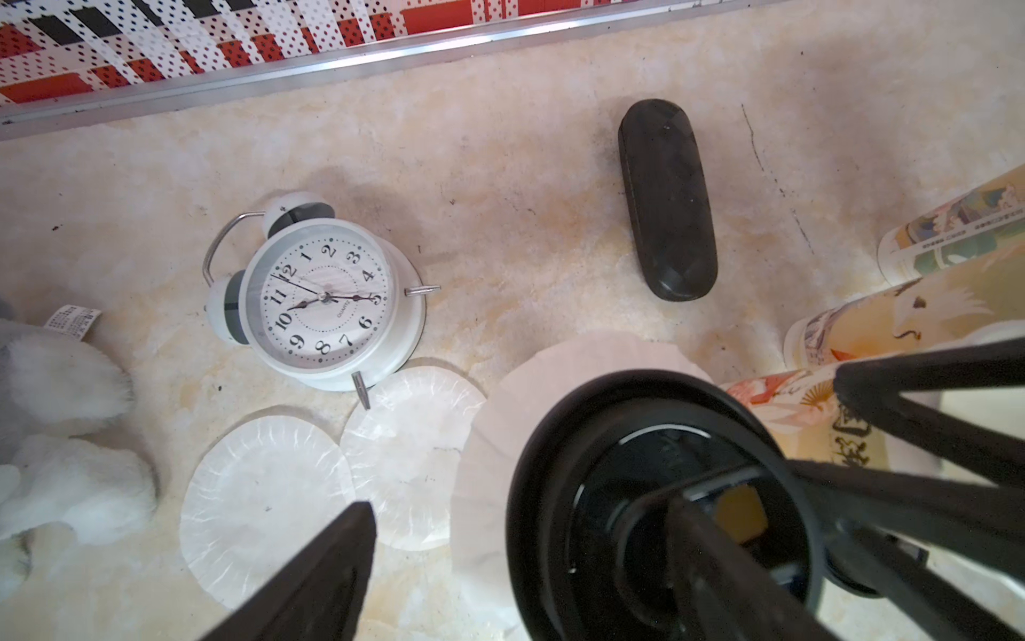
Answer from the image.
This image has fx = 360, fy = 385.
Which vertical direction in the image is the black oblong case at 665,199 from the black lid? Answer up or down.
Up.
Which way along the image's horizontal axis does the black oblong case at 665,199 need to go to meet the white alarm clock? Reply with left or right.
Left.
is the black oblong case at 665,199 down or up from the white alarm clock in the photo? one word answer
Up.
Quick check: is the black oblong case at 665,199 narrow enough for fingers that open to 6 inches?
Yes.
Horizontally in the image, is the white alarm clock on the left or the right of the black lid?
Left.
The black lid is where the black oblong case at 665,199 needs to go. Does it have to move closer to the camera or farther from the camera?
Closer.
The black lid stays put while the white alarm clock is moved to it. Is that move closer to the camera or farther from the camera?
Closer.
